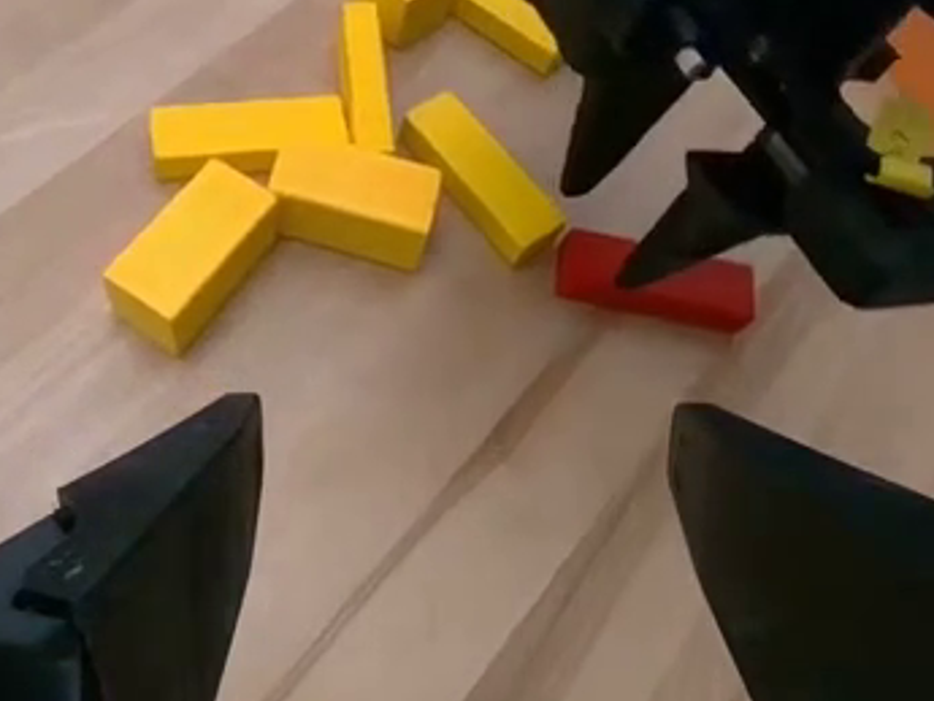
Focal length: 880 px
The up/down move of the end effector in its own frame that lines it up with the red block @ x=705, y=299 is 6.1 centimetres down.
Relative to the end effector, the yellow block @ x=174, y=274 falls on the left.
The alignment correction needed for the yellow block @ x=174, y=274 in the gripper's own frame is 8.1 centimetres left and 3.9 centimetres down.
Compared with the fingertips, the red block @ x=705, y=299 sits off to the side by 11.2 centimetres right.
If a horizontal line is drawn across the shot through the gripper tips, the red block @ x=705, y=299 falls above it.
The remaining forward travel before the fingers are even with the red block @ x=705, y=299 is 22.0 centimetres.
